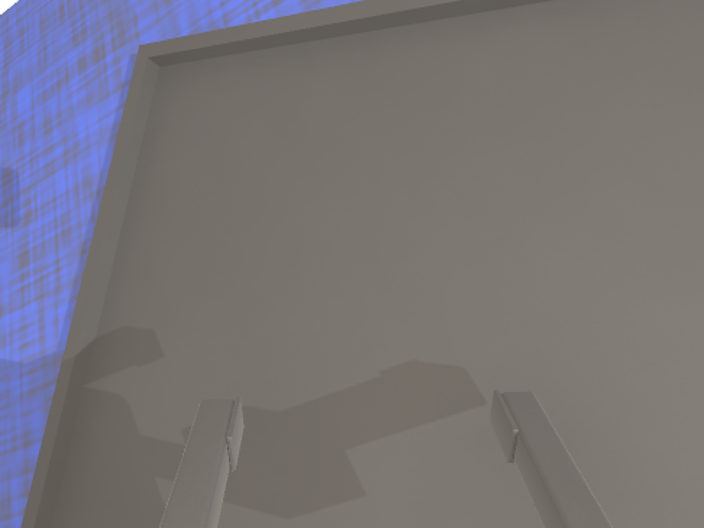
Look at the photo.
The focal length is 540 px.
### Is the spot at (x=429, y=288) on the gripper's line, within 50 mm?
Yes

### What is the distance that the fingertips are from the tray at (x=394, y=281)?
Looks like 50 mm.

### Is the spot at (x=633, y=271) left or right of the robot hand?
Right for the spot at (x=633, y=271).

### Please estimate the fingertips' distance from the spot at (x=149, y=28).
I estimate 230 mm.

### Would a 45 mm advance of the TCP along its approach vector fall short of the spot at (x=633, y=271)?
No

